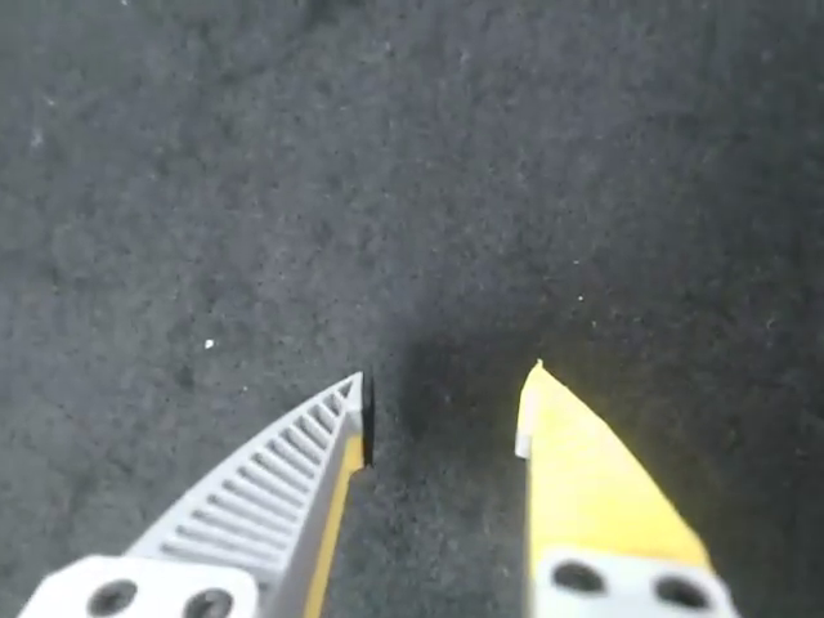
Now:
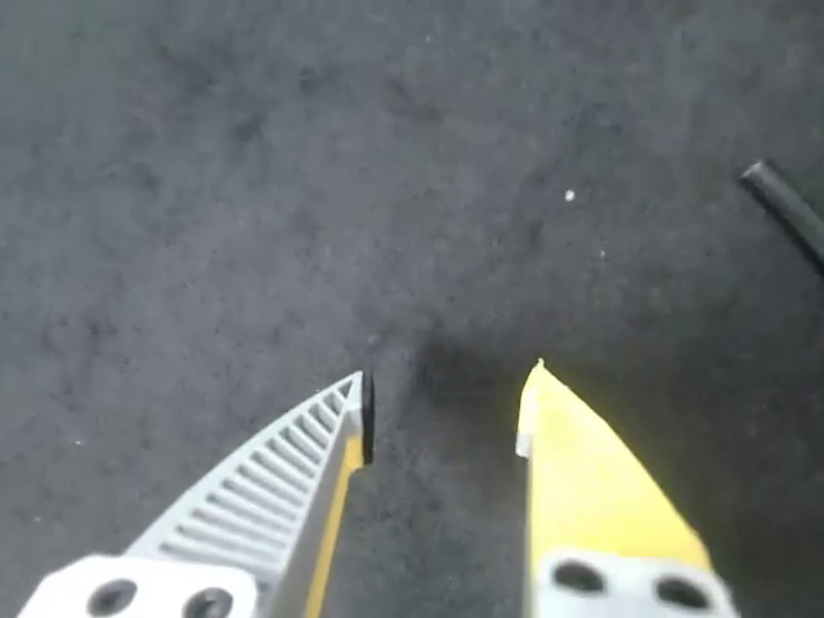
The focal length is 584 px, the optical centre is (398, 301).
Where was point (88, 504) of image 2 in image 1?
out of view
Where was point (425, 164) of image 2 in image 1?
[87, 331]
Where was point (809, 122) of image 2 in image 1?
[375, 262]
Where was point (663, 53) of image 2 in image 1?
[256, 220]
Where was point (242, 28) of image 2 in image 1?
out of view
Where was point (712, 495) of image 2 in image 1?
[377, 578]
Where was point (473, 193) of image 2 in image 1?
[132, 351]
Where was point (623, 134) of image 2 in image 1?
[241, 288]
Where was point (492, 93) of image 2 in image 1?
[130, 265]
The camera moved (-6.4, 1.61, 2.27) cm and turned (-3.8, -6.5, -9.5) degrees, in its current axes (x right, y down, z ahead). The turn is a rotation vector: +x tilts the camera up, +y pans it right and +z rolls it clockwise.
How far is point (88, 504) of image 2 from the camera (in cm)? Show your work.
In image 1: out of view, so can't triangulate
Depth by eye ~ 16.1 cm
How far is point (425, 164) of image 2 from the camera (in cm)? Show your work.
In image 1: (87, 331)
Lens distortion: small
Corrected for the turn = (87, 331) rotated by (3.8, 6.5, 9.5) degrees = (169, 248)
Shift in x = 169 - 425 = -256 px
Pixels from centre = 169 - 398 = -229 px
Depth = (focal length * move right - pixels from centre * move ahead) / shift = (584 * (-6.4) - (-229) * 2.27) / (-256) = (-3737.6 - (-519.83)) / (-256) = -3217.77 / (-256) = 12.6 cm
